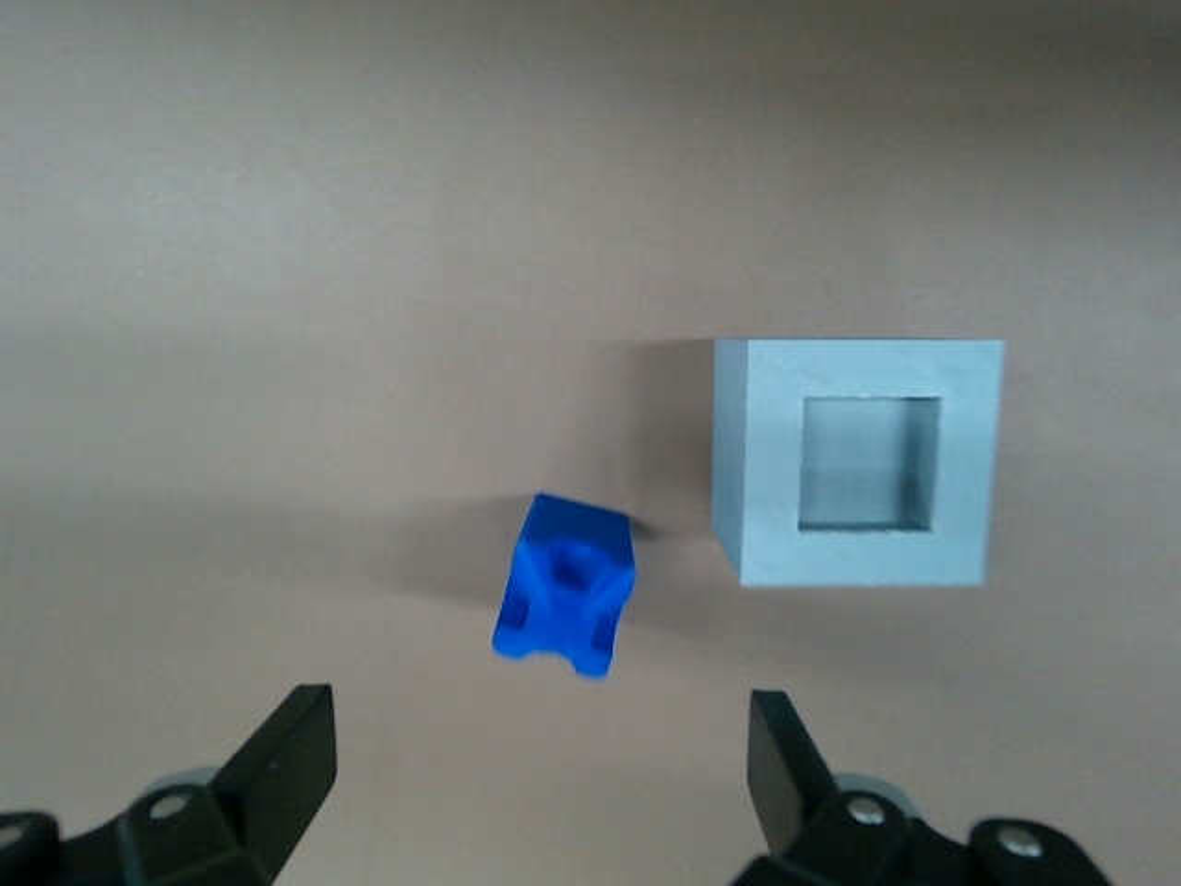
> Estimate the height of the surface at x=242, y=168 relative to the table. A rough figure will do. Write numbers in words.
zero inches
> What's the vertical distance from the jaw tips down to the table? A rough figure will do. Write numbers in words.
seven inches
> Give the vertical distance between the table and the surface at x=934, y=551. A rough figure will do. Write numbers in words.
three inches
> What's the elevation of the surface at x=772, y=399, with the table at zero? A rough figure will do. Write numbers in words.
three inches
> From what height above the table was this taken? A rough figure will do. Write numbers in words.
thirteen inches
